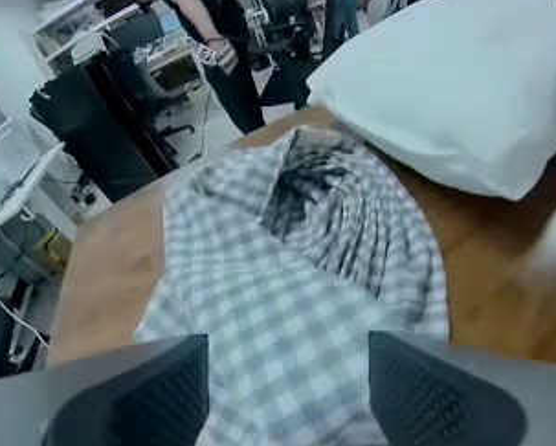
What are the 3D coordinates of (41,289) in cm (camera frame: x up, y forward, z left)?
(-47.0, 157.8, 159.8)

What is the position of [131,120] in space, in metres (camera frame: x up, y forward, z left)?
(0.602, 1.509, 0.884)

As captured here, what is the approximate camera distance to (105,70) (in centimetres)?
134.8

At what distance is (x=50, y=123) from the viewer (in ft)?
3.78

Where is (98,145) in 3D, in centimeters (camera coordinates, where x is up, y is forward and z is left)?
(39.4, 131.4, 95.6)

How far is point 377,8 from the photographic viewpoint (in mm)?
1322

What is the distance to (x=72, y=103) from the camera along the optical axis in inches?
45.22

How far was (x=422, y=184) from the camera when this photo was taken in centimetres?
30.7

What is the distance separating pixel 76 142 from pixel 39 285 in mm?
1081

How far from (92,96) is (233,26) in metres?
0.77

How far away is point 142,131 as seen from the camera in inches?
63.98

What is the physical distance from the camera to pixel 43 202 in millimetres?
1045

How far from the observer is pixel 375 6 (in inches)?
52.14

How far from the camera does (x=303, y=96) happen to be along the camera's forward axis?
4.345 ft
